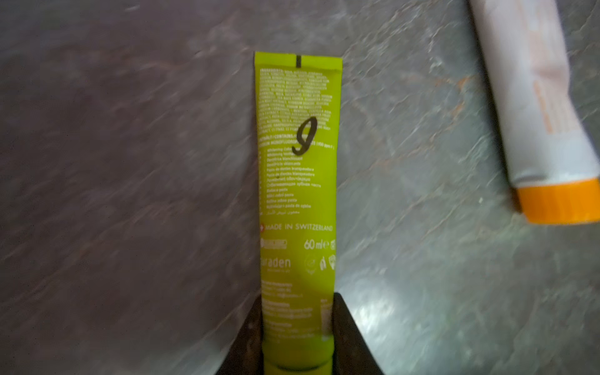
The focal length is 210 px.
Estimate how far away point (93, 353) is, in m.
0.09
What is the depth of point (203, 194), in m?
0.10
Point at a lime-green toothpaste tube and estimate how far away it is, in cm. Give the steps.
Position in the image: (298, 82)
Endpoints: (259, 213), (335, 213)
Size in pixels = 335 - 259 = 76 px
True size ≈ 3.4 cm
Distance = focal length × true size / size in pixels = 210 × 3.4 / 76 = 9.4 cm
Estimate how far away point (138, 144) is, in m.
0.10
